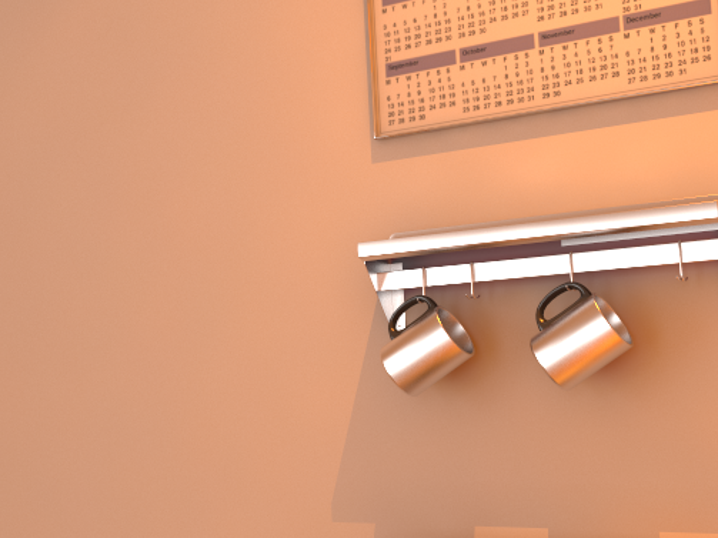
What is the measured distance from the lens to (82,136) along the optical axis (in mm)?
1752

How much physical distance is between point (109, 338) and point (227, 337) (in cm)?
20

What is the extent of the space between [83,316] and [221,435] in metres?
0.29

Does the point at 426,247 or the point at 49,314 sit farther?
the point at 49,314

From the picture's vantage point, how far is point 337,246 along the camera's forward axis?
152cm

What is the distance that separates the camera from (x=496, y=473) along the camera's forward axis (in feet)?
4.58

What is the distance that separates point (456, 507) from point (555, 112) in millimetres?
451

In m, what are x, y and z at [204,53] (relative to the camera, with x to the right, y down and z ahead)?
(-0.20, -0.28, 1.64)

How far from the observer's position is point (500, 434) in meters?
1.39

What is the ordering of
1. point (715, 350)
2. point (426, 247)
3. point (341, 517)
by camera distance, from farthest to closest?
point (341, 517) > point (426, 247) > point (715, 350)

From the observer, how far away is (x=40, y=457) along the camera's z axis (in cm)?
176

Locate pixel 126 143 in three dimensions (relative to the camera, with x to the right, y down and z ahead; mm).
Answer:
(-316, -170, 1708)

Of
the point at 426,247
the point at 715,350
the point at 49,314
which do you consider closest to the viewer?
the point at 715,350

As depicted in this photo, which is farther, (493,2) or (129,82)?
(129,82)

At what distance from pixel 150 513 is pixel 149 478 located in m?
0.04

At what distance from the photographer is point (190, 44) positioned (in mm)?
1656

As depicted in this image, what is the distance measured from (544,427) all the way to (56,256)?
0.76m

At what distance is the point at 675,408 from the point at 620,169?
255mm

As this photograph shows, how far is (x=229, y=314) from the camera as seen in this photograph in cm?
160

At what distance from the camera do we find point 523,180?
1.39 meters

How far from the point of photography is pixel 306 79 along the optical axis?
1.56 meters

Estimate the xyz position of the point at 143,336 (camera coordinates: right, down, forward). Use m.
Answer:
(-0.29, 0.09, 1.67)

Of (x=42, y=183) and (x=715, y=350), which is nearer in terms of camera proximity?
(x=715, y=350)
